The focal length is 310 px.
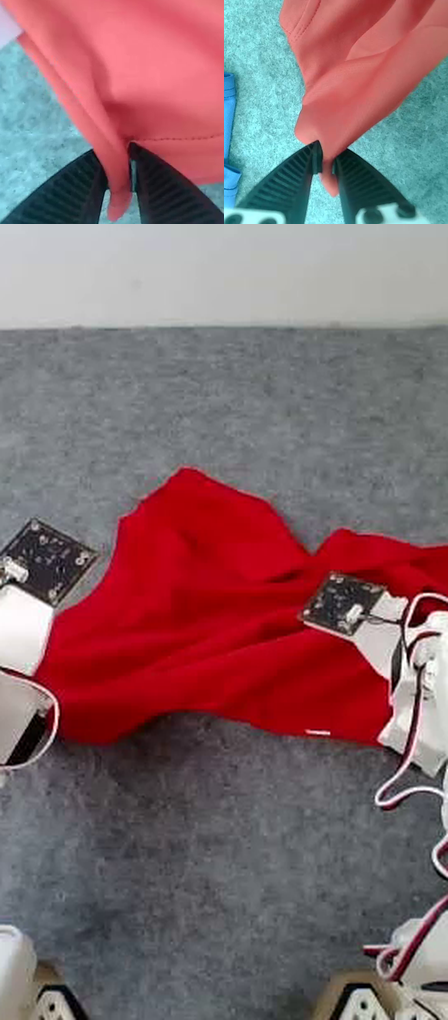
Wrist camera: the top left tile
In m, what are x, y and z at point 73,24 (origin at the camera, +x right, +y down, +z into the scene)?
(-0.012, -0.028, 0.098)

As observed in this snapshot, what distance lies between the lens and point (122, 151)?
0.386ft

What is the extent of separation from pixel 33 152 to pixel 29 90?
0.027 meters

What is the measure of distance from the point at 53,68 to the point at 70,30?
14 millimetres

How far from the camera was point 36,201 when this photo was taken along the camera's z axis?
0.097 meters

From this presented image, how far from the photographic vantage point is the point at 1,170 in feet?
0.436

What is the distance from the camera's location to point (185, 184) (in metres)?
0.100

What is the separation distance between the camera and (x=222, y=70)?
100 millimetres

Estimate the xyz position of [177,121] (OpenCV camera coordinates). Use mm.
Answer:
(24, 4, 111)

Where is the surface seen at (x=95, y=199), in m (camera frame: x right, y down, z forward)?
(-0.005, 0.029, 0.104)

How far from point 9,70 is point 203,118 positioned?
0.230 ft

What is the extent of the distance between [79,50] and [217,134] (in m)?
0.058

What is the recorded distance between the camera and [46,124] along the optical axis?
4.74 inches

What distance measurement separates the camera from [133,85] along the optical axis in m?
0.104

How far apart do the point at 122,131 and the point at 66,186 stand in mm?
29

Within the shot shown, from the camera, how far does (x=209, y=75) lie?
0.101 meters

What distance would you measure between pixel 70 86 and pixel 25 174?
4.8 centimetres

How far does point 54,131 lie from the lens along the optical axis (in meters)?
0.122
